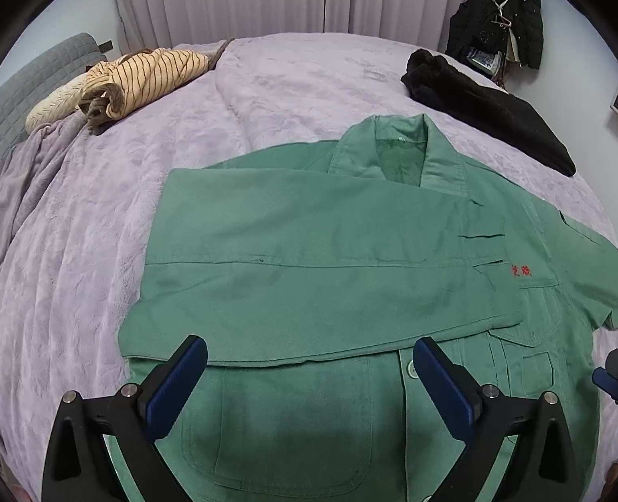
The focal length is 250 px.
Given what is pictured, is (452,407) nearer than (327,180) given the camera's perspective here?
Yes

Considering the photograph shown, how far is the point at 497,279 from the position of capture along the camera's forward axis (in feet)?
0.83

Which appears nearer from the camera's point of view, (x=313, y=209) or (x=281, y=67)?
(x=313, y=209)

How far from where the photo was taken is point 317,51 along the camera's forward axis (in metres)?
0.58

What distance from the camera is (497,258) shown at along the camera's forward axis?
0.27m

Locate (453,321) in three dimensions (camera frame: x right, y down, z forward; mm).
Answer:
(153, 72, 221)

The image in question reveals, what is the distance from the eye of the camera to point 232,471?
13.3 cm

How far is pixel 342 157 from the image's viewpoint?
31.3cm

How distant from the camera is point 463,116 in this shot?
1.428 ft

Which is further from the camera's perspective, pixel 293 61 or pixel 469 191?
pixel 293 61

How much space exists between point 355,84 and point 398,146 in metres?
0.25

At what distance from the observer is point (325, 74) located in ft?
1.58

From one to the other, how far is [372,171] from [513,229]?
9.95 inches

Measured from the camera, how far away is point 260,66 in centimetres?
49.0

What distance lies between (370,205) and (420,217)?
0.216 ft

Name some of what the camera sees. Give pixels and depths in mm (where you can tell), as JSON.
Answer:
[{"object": "striped beige garment", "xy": [145, 80], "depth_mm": 445}, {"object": "grey quilted headboard", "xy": [21, 97]}, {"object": "lilac bedspread", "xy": [86, 253]}, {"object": "black garment", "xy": [486, 109]}]

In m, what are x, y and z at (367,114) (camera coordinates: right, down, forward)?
(0.106, -0.250, 0.396)

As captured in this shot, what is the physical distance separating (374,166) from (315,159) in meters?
0.08
